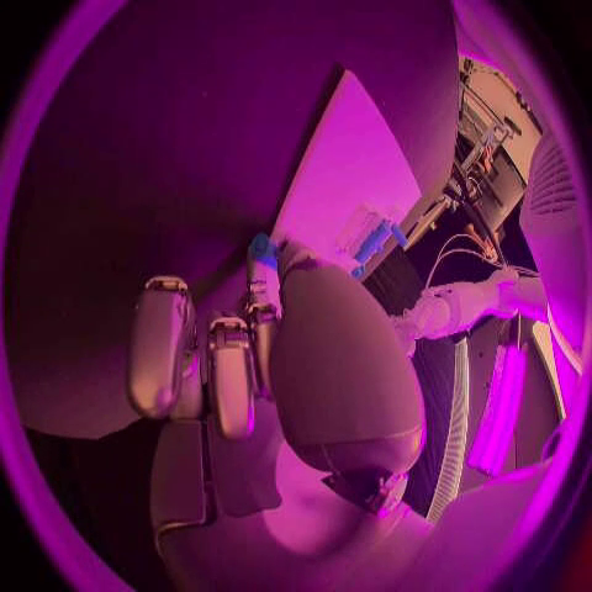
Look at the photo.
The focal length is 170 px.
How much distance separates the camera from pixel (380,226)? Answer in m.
It's about 0.194 meters away.

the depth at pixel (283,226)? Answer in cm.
It's roughly 12.1 centimeters from the lens.

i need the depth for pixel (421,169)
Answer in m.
Estimated at 0.195 meters.

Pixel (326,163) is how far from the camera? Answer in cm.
Around 9.9 centimeters.

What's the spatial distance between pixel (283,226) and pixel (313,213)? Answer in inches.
I'd say 1.2 inches.

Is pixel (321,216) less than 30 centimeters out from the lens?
Yes.

